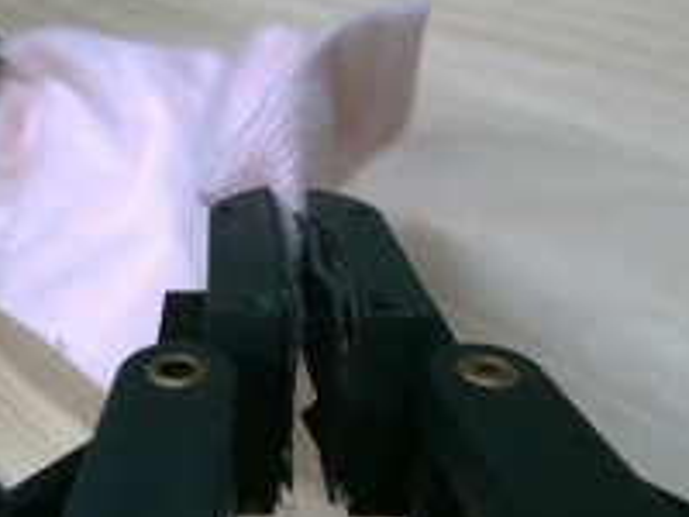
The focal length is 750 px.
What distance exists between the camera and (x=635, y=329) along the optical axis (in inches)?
6.18

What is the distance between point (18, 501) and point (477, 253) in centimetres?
12.7

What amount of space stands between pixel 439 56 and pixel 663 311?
83 millimetres

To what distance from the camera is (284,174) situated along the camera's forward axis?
98mm

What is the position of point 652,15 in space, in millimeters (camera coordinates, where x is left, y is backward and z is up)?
(-73, -190, 59)

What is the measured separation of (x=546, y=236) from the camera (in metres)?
0.170

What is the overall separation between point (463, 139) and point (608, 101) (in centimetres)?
3.3

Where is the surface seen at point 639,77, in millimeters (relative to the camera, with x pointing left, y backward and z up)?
(-67, -183, 42)

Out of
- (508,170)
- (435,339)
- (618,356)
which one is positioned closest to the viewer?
(435,339)

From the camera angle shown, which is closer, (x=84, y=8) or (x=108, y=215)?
(x=108, y=215)

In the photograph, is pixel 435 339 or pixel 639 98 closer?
pixel 435 339

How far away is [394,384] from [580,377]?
0.090 metres

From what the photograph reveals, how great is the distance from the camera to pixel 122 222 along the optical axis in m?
0.162

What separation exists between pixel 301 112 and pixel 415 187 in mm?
86

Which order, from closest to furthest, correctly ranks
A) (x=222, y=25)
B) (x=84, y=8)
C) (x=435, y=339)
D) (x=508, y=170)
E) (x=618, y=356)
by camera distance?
(x=435, y=339), (x=618, y=356), (x=508, y=170), (x=222, y=25), (x=84, y=8)

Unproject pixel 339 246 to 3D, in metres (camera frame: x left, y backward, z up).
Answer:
(0.001, -0.086, 0.001)

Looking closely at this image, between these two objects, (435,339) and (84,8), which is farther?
(84,8)

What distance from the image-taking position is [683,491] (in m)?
0.143

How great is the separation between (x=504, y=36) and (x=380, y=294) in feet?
0.458

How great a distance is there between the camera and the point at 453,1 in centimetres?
20.7

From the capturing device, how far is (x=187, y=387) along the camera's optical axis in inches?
2.57

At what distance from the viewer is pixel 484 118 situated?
18.7cm

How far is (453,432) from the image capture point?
0.214ft
